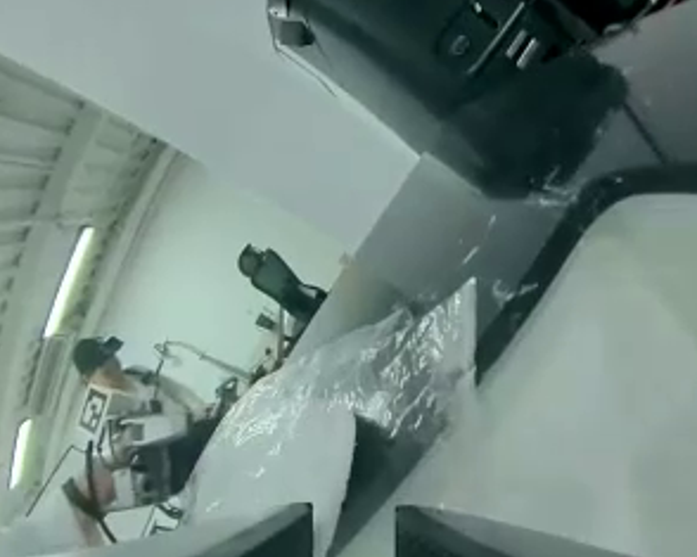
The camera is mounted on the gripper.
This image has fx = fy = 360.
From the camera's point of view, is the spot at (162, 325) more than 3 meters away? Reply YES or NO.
YES

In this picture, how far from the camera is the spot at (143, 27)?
0.60 meters

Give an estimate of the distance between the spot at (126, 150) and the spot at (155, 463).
3.88 meters

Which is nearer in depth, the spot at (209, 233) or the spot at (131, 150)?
The spot at (131, 150)

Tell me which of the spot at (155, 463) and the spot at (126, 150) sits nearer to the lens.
The spot at (155, 463)

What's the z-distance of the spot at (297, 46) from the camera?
0.92 meters

